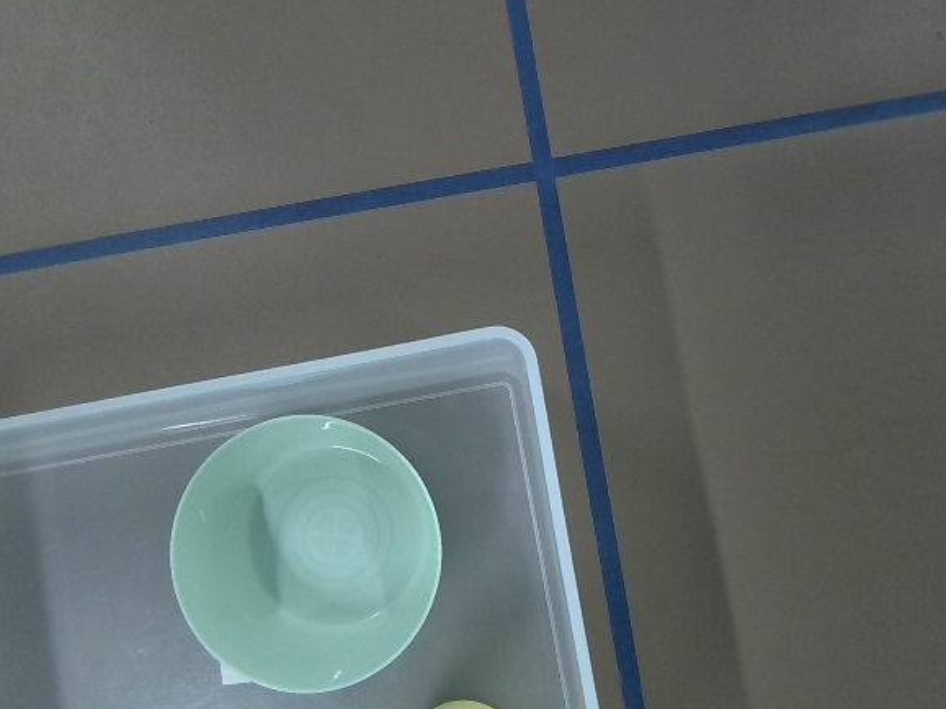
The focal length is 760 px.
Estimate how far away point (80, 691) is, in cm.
36.8
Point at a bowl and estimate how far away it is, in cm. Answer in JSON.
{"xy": [306, 551], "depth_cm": 36.9}
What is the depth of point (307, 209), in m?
0.380
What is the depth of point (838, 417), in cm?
36.6
